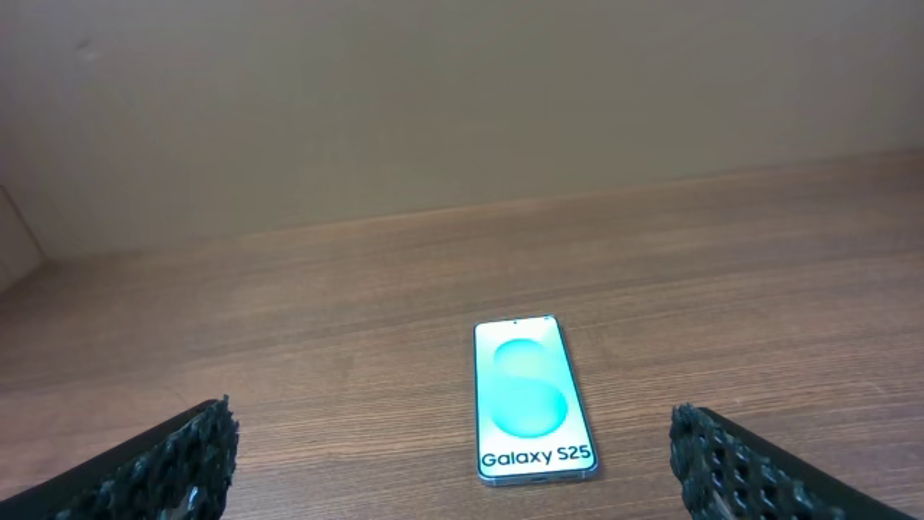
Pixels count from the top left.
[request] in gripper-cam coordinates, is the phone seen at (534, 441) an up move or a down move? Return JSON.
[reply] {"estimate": "down"}
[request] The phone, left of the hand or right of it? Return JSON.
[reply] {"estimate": "right"}
